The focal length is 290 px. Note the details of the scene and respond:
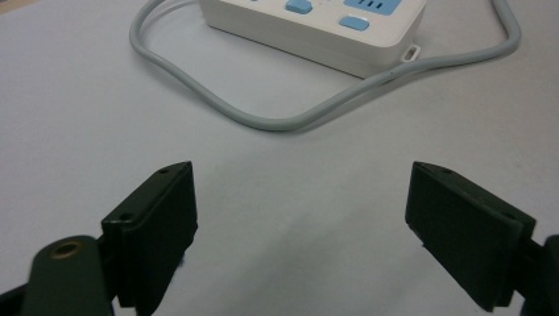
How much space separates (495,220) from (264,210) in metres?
0.099

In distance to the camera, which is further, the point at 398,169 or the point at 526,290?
the point at 398,169

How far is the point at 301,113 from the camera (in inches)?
7.14

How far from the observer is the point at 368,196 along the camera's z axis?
0.145 metres

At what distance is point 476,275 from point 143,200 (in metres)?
0.085

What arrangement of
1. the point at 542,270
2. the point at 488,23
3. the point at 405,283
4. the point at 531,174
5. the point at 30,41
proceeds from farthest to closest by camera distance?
the point at 30,41
the point at 488,23
the point at 531,174
the point at 405,283
the point at 542,270

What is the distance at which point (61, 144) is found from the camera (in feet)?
0.597

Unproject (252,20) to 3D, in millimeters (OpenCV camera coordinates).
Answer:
(-19, -101, 210)

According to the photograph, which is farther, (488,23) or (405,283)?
(488,23)

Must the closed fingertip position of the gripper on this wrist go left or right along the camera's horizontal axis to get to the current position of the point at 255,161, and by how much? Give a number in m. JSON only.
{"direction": "left", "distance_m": 0.024}

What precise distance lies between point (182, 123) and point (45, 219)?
0.090m

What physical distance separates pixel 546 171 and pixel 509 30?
119mm

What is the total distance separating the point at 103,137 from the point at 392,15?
203mm

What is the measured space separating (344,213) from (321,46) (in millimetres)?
115

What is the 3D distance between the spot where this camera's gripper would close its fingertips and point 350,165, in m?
0.053

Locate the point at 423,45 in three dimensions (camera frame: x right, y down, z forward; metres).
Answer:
(0.107, -0.083, 0.209)

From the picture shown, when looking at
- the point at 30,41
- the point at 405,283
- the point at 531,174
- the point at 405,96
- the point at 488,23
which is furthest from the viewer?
the point at 30,41

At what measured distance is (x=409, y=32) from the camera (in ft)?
0.598

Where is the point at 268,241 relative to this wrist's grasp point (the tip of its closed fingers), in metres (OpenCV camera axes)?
(-0.015, 0.033, 0.024)

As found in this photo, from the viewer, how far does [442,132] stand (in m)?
0.165

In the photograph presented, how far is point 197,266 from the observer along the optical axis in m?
0.132

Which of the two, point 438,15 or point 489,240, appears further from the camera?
point 438,15

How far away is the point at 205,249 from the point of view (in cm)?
13.6

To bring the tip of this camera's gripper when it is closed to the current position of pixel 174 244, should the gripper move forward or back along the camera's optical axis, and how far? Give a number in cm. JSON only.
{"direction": "back", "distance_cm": 3.3}

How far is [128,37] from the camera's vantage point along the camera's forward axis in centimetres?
24.6

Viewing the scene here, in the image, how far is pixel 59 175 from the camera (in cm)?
16.8

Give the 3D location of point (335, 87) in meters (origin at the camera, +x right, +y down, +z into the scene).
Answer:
(0.039, -0.047, 0.192)
